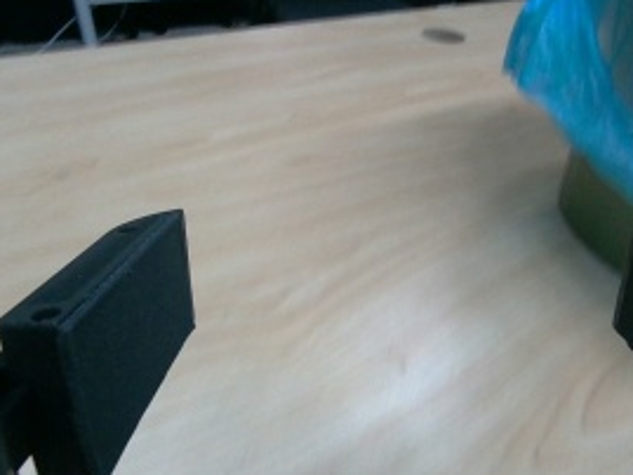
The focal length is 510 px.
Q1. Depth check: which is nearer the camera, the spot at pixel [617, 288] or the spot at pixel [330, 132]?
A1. The spot at pixel [617, 288]

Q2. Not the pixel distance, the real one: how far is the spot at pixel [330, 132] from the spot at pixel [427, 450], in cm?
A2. About 24.0 centimeters

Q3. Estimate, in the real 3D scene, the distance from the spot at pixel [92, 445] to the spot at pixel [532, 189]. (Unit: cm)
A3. About 31.5 centimeters

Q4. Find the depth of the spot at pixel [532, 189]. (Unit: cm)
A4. About 32.6 centimeters

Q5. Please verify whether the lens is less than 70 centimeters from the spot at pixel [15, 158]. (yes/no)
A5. Yes

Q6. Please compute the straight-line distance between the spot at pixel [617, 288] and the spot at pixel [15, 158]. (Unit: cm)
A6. About 35.8 centimeters

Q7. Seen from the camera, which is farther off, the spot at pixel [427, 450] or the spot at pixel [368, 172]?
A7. The spot at pixel [368, 172]

